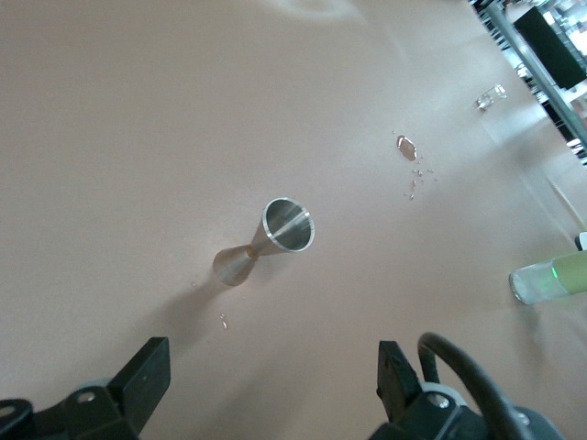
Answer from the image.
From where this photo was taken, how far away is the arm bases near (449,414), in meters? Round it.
0.10 m

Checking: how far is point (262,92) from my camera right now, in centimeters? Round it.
53 cm

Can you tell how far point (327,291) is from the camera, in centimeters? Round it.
45 cm

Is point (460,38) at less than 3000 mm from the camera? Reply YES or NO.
YES

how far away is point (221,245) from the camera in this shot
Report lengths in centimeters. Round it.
39 cm

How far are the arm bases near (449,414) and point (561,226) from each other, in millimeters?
1213 mm

